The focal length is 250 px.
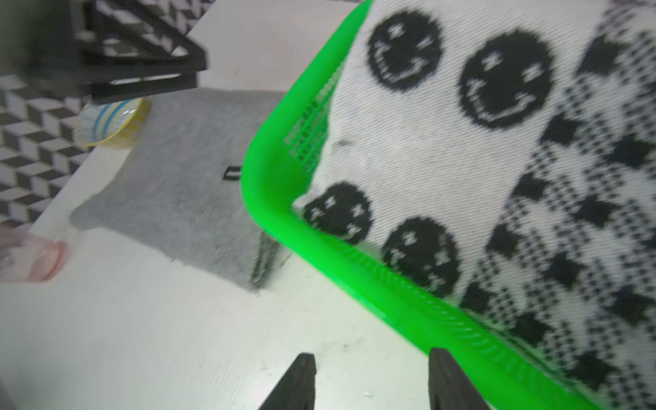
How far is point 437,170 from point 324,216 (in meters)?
0.097

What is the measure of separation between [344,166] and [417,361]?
0.177m

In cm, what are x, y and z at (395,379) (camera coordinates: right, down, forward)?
(6.2, 14.7, 21.8)

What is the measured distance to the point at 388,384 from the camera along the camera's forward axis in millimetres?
218

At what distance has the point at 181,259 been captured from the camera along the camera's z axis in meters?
0.319

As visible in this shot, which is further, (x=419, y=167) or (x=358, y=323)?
(x=358, y=323)

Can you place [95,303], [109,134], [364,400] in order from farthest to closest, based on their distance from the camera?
[109,134]
[95,303]
[364,400]

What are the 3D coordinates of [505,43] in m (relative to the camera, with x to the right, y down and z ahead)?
(0.126, -0.106, 0.170)

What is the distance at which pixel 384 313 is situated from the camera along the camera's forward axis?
0.465ft

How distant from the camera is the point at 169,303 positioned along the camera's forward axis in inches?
12.13

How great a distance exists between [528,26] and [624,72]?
6.2cm

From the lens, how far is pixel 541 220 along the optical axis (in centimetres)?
16.1

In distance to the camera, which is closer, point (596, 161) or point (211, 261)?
point (596, 161)

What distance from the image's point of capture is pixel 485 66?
0.581ft

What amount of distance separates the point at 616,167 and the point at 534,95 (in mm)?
66

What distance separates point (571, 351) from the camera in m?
0.143

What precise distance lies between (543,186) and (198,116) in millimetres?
418

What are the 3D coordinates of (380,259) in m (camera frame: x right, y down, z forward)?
(0.043, 0.041, 0.196)

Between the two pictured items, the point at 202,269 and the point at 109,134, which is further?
the point at 109,134

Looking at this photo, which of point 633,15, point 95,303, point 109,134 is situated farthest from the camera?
point 109,134

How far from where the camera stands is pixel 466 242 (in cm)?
17.7

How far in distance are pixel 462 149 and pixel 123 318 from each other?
1.358ft

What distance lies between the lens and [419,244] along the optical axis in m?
0.187
